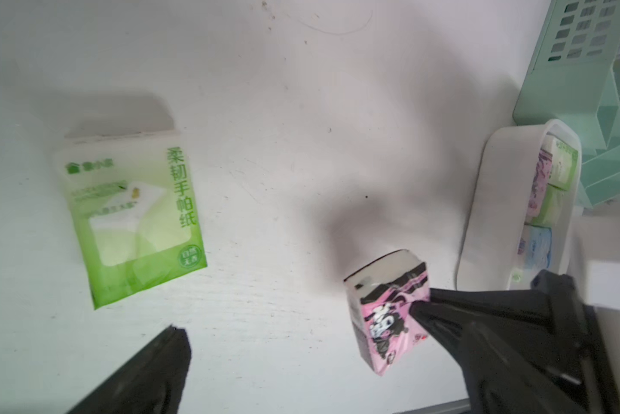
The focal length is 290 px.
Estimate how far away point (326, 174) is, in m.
0.234
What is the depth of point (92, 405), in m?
0.063
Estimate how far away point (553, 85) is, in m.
0.384
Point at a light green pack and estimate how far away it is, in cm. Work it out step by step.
Pixel: (123, 177)
Edge pixels: (113, 137), (156, 285)
Size in the image = √((156 − 113)² + (285 − 137)²) = 154 px
True size ≈ 7.2 cm
Depth = focal length × true size / size in the image = 290 × 7.2 / 154 = 13.6 cm
